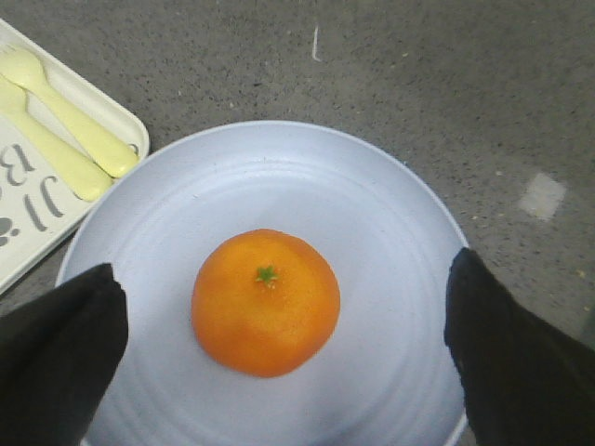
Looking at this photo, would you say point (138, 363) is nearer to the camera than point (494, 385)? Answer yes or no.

no

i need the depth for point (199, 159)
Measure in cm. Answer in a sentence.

In this image, the depth of point (199, 159) is roughly 29cm.

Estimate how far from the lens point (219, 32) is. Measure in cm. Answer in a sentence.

The estimated depth of point (219, 32) from the camera is 38cm.

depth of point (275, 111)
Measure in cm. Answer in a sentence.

Relative to the camera, point (275, 111) sits at a depth of 34cm.

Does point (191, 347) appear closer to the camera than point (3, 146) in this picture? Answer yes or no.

yes

